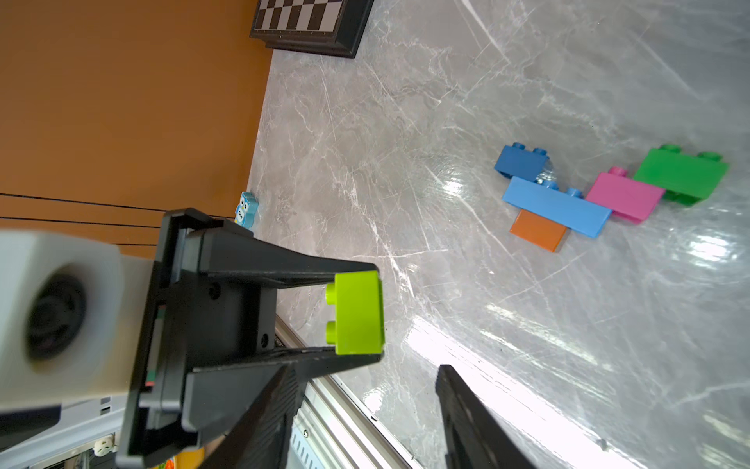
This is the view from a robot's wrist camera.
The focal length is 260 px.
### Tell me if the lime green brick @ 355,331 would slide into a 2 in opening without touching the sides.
yep

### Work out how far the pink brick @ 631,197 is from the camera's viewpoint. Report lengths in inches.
6.4

